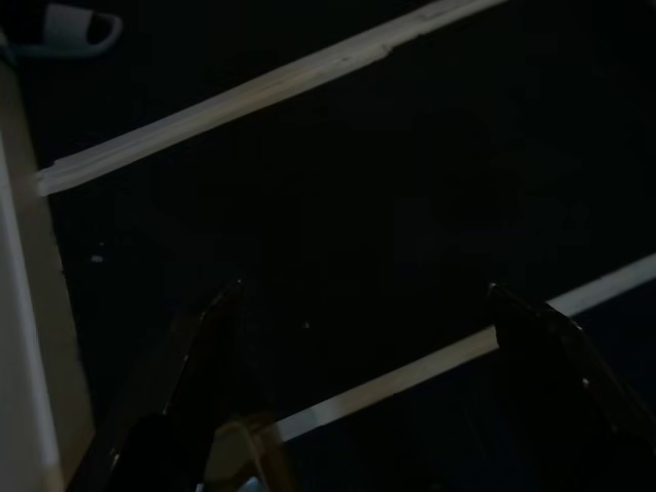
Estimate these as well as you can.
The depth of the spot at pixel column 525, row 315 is 88 mm.
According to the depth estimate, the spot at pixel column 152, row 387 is 68 mm from the camera.
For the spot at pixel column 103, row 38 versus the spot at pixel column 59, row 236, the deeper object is the spot at pixel column 103, row 38.
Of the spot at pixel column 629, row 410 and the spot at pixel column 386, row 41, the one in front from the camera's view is the spot at pixel column 629, row 410.
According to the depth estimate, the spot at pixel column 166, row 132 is 395 mm from the camera.
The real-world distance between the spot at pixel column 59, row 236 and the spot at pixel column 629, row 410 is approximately 361 mm.
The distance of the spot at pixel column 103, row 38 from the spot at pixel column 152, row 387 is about 483 mm.
